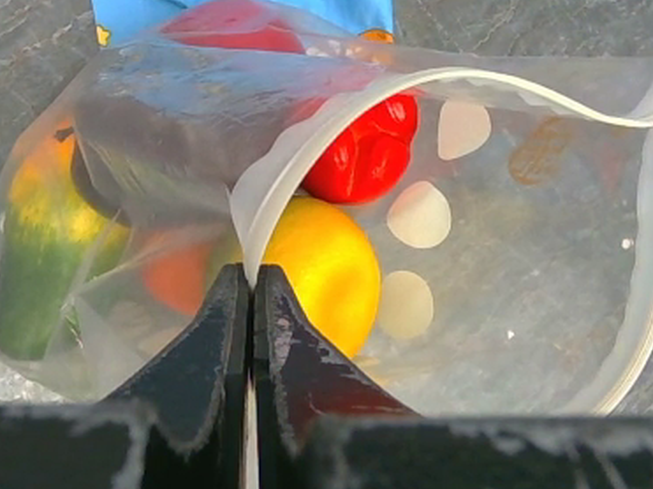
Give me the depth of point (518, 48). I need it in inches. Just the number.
17
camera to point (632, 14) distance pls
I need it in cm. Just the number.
45
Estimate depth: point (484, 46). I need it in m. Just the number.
0.42
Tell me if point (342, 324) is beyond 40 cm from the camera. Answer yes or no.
no
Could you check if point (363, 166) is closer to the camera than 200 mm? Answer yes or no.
no
